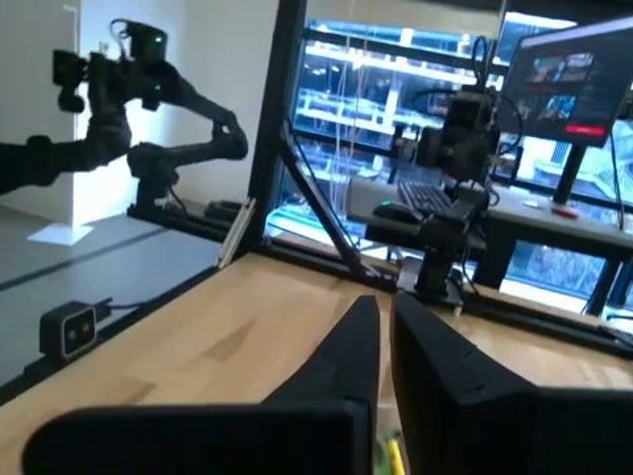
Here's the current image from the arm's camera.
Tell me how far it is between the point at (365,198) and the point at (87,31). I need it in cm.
The 3D distance between the point at (365,198) and the point at (87,31) comes to 247.9 cm.
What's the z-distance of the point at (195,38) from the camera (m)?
From the lens, the point at (195,38) is about 3.329 m away.
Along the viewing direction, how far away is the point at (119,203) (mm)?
From where the picture was taken, the point at (119,203) is about 3598 mm away.
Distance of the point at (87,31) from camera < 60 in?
Nope
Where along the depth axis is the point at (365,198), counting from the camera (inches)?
In this image, the depth of the point at (365,198) is roughly 46.5 in.
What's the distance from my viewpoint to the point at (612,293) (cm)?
Relative to the camera, the point at (612,293) sits at a depth of 328.9 cm.
